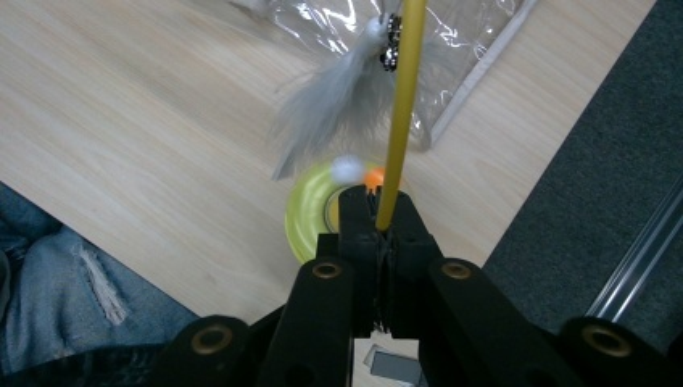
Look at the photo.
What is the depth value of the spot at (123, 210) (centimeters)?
30.9
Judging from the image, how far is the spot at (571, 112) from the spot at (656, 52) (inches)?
38.8
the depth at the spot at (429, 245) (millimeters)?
80
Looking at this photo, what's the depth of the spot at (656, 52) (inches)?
38.3
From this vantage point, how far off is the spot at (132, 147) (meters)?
0.311
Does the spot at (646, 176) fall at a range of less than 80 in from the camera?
Yes
